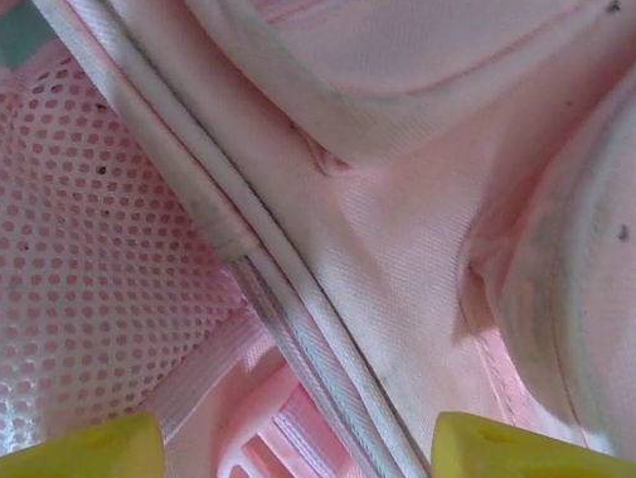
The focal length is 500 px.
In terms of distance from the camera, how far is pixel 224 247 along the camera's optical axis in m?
0.087

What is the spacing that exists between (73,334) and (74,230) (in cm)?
1.8

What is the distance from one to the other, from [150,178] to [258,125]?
0.023 metres

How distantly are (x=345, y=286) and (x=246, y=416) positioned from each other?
0.038m

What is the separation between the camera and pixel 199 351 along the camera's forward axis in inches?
3.67

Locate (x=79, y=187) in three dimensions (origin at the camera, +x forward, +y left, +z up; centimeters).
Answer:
(8.5, 4.2, 0.9)

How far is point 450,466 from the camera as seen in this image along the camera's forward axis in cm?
8.4

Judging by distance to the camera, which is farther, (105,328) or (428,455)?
(428,455)

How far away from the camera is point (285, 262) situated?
3.50 inches

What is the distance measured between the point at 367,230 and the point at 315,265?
0.016m

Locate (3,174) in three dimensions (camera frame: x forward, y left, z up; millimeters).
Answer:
(77, 51, 10)

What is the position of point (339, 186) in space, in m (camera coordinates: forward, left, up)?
(0.098, -0.004, 0.010)

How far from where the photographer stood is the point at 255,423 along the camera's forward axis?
10.6cm

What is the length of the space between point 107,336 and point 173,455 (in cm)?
3.1

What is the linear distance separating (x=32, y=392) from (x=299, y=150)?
0.061 metres

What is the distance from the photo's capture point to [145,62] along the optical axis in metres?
0.079

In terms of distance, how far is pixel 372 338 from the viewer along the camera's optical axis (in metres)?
0.100

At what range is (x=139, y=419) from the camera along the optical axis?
84 mm

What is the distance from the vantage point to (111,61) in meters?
0.078
